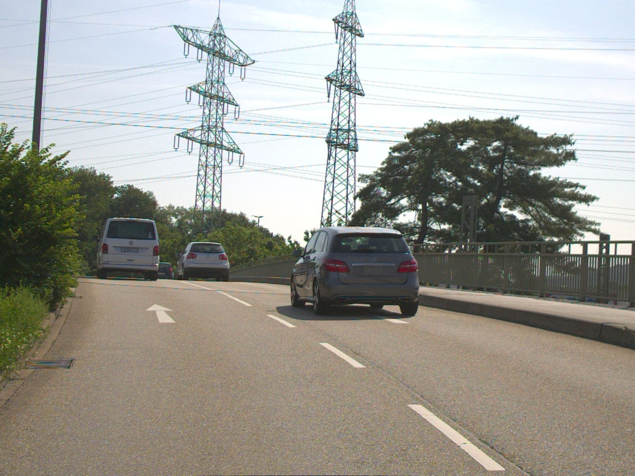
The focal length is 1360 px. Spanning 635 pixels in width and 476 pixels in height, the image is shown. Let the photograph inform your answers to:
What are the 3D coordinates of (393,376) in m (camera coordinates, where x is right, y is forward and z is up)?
(0.77, 13.77, -1.39)

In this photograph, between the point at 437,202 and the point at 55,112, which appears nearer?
the point at 55,112

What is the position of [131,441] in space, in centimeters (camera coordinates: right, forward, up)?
(-132, 962, -143)

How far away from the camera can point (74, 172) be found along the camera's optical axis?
898 inches

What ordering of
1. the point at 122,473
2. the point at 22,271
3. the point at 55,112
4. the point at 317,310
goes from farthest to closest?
the point at 55,112
the point at 317,310
the point at 22,271
the point at 122,473

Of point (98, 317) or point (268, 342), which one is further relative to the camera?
point (98, 317)

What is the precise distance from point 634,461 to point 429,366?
19.7 feet

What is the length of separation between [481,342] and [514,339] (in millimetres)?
847

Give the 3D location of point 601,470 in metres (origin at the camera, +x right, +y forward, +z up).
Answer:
(1.79, 8.62, -1.46)

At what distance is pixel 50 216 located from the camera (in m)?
21.1

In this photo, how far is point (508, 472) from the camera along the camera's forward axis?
8.63 meters

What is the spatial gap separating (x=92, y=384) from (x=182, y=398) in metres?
1.42

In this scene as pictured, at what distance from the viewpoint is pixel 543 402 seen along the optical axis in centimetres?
1177

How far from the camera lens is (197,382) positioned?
1313 cm

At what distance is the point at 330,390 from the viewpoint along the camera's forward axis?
12622mm

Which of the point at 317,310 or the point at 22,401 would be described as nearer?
the point at 22,401

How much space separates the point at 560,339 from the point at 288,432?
895 centimetres

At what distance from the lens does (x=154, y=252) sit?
42.0m

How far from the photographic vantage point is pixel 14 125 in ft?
70.4

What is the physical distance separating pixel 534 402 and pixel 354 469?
3575 mm

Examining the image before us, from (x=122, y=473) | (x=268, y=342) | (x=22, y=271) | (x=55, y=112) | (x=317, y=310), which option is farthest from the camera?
(x=55, y=112)

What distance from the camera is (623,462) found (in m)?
8.84

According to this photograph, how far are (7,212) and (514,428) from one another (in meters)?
12.8
